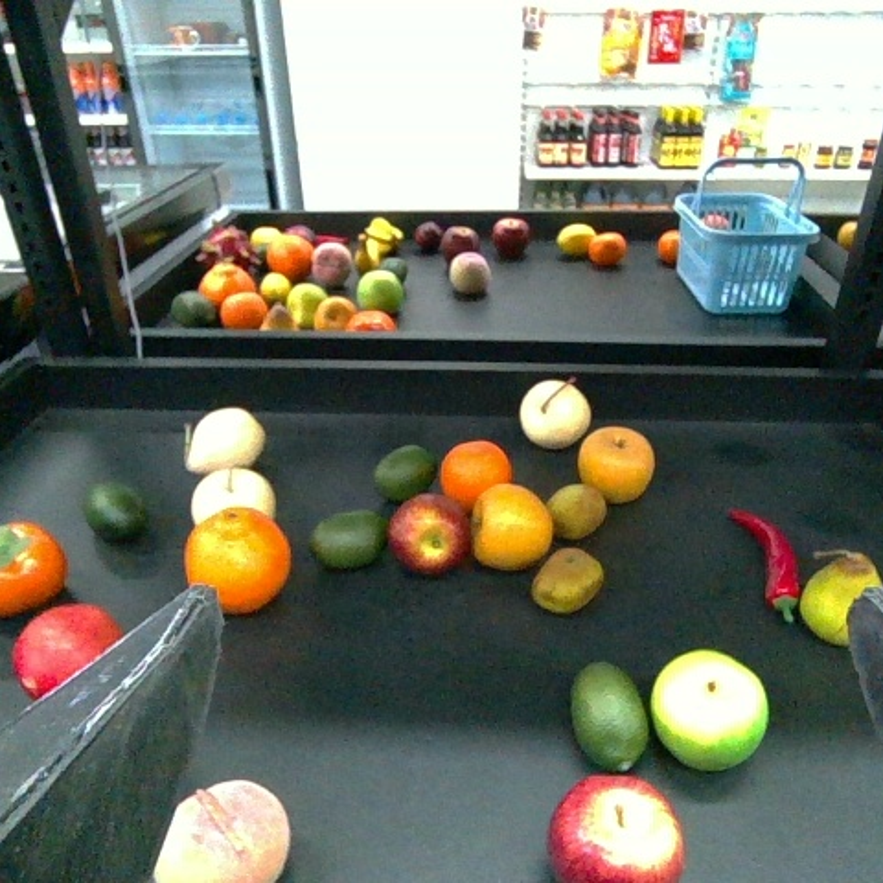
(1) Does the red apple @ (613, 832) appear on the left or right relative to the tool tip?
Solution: right
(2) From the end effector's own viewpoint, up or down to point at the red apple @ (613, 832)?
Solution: down
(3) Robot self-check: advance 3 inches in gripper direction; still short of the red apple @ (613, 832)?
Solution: yes
